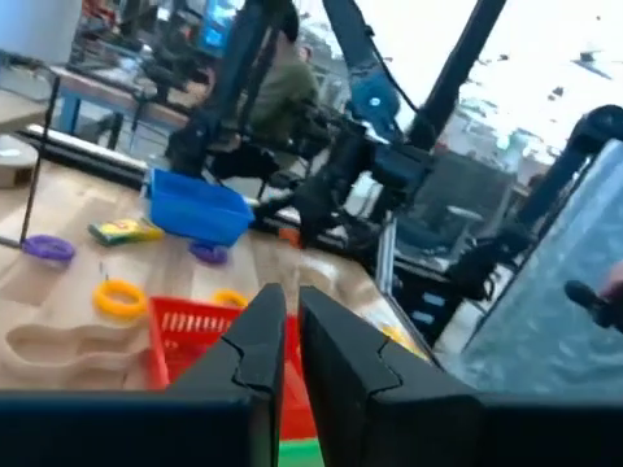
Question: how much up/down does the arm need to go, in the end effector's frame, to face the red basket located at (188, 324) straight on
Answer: down 14.5 centimetres

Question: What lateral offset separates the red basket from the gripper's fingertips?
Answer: left 6.6 centimetres

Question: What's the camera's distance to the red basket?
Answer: 37.2 centimetres

